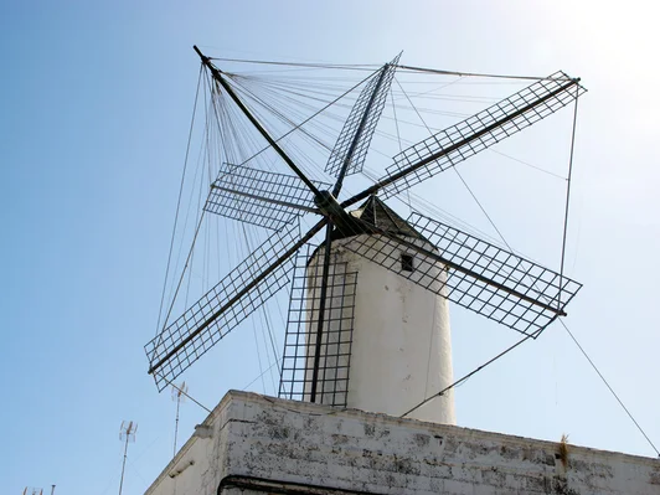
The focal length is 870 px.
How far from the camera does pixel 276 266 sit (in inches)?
441

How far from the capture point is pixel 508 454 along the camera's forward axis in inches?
324

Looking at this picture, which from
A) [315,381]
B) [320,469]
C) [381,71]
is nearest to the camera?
[320,469]

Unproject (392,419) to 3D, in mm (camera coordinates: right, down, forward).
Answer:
(578, 1590, 8022)

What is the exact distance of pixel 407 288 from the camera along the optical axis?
1107cm

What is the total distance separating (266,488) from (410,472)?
1.37m

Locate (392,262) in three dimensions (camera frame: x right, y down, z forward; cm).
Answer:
(80, 19, 1114)

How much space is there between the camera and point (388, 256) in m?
10.7

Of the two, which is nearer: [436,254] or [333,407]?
[333,407]

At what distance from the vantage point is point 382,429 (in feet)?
26.1

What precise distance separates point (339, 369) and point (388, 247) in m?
1.75

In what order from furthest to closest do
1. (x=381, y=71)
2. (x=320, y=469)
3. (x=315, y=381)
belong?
(x=381, y=71) → (x=315, y=381) → (x=320, y=469)

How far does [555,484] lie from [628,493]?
0.82m

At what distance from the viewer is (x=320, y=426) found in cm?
780

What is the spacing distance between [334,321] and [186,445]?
2824mm

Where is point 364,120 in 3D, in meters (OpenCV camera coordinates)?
(0.51, -1.90, 13.07)

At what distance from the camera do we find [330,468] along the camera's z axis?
7648 millimetres

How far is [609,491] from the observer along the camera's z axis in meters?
8.38

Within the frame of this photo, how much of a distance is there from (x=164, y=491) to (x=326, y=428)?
272cm

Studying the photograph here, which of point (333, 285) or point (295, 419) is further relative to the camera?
point (333, 285)

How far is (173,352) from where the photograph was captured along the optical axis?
36.8 ft

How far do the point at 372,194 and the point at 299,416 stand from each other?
4.71 metres
